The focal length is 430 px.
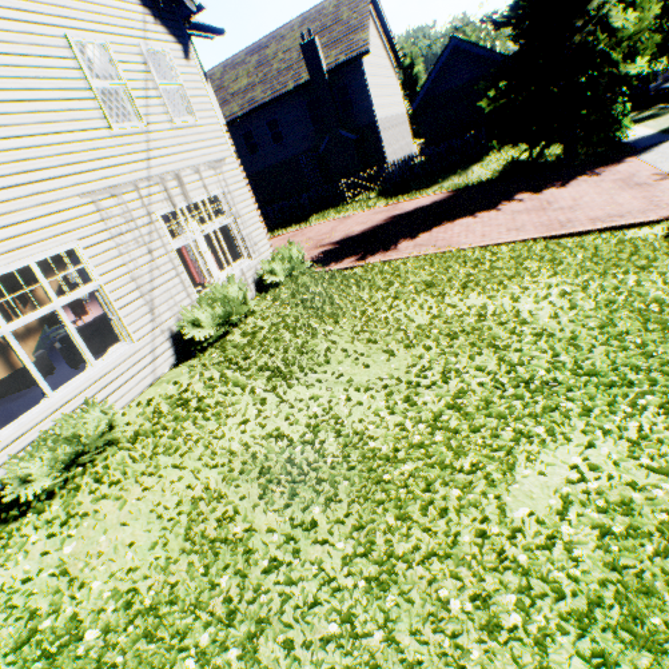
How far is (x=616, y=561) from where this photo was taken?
3428 millimetres

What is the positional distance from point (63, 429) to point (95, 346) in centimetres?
623

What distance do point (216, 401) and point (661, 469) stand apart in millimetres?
5374

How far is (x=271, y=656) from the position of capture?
3237 mm

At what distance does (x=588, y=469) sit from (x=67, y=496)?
612 centimetres

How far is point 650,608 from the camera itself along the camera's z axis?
301cm

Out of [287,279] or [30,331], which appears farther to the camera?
[287,279]

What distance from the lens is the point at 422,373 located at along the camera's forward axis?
669 centimetres

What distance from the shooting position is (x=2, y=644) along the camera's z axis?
3.65 meters

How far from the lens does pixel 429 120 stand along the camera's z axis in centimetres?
2653

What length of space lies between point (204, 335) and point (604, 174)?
15643mm

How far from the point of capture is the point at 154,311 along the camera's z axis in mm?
8516

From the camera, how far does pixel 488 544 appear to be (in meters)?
3.78

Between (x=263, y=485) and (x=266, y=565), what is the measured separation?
3.50 feet

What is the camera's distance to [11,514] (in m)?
5.04

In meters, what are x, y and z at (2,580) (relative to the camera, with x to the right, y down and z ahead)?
(-3.66, 2.71, 4.26)

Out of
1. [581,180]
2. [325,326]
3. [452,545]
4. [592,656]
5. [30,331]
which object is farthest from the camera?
[581,180]

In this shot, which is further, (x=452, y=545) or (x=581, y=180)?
(x=581, y=180)

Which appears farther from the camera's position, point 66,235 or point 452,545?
point 66,235

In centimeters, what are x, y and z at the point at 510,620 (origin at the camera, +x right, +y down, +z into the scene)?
(133, 217, 315)

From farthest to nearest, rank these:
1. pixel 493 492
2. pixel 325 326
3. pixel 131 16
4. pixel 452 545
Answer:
pixel 131 16
pixel 325 326
pixel 493 492
pixel 452 545

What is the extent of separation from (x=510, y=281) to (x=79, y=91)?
9.02 m

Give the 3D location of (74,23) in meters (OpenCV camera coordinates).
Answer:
(-4.84, -5.70, 8.12)
